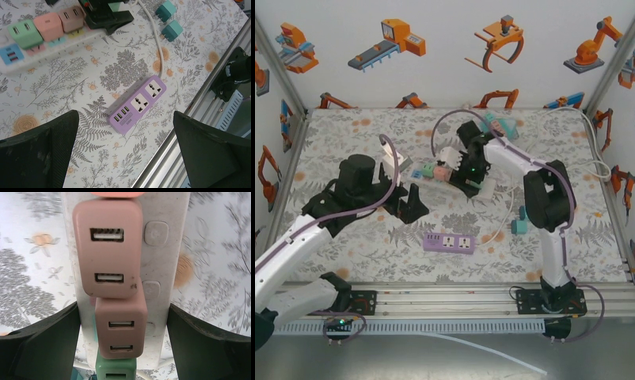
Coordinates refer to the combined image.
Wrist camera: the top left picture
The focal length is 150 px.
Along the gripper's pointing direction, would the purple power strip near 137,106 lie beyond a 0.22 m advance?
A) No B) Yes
A) No
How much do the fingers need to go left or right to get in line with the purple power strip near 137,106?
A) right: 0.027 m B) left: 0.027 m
A) right: 0.027 m
